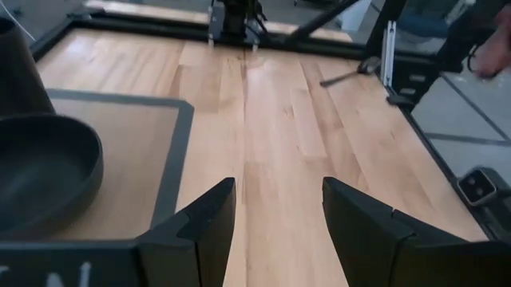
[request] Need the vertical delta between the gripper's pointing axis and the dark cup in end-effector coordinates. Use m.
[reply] 0.002 metres up
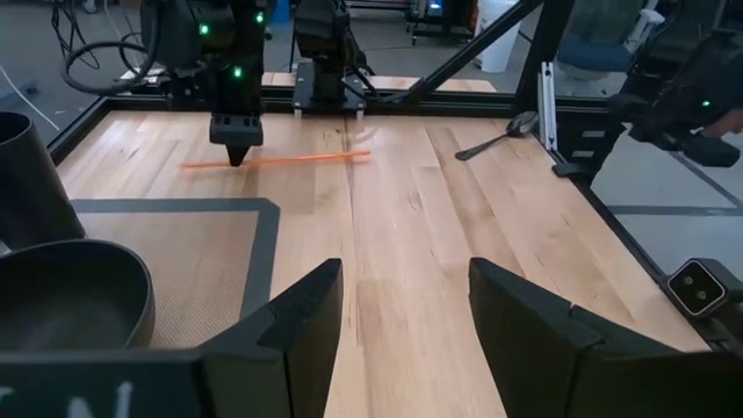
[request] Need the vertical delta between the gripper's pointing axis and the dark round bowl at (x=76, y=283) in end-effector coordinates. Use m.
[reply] 0.107 metres down
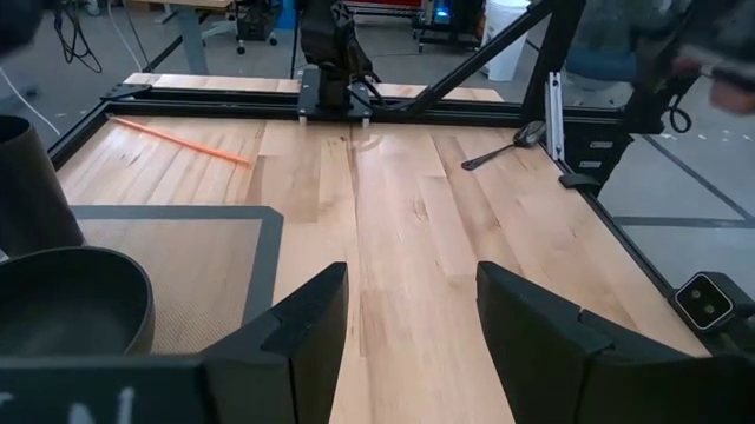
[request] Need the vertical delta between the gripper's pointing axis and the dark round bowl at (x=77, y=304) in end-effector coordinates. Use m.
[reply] 0.120 metres down
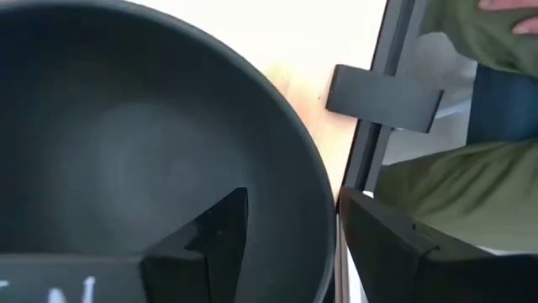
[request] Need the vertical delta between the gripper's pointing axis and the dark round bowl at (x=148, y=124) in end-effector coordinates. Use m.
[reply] 0.020 metres up
